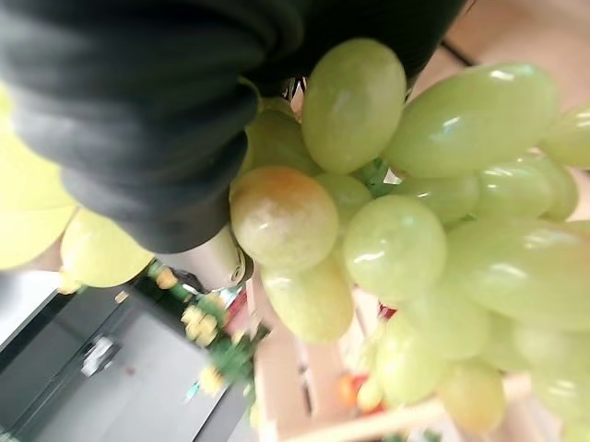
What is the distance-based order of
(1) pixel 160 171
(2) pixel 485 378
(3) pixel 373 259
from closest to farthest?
(1) pixel 160 171
(3) pixel 373 259
(2) pixel 485 378

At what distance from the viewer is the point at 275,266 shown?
0.081 meters

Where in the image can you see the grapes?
(397, 250)

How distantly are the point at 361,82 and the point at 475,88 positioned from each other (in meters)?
0.027

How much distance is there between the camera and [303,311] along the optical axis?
0.301ft

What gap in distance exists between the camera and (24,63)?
0.135 feet

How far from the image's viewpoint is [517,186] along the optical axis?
0.084 meters

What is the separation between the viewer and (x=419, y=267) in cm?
7.2

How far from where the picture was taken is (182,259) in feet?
0.258

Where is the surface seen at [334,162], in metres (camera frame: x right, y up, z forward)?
(0.015, 0.020, 0.081)

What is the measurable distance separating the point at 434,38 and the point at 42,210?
121 mm

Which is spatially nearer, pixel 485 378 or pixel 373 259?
pixel 373 259

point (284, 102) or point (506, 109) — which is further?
point (284, 102)

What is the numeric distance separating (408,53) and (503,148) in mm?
33

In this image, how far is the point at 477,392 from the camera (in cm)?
10.5

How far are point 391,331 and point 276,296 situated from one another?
48 mm

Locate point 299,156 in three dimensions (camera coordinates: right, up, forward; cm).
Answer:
(0.5, 2.4, 8.9)

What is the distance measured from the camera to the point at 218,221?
0.074 meters
